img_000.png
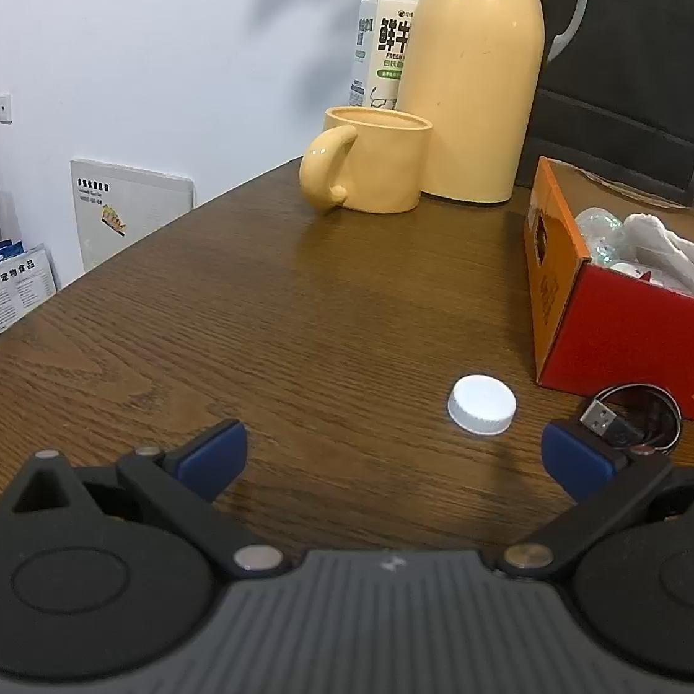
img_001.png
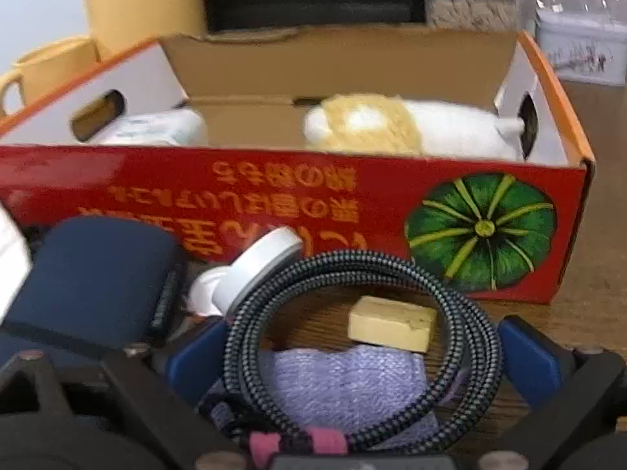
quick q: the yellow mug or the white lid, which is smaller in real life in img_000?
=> The white lid.
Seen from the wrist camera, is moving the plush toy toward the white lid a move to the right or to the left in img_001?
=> Left.
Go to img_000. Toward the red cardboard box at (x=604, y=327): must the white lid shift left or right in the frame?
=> Right.
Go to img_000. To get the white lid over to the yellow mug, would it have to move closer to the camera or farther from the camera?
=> Farther.
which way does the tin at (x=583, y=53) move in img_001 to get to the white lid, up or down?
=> Down.
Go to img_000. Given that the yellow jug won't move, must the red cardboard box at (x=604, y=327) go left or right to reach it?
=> Left.
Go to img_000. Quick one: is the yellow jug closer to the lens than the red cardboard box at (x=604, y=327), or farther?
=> Farther.
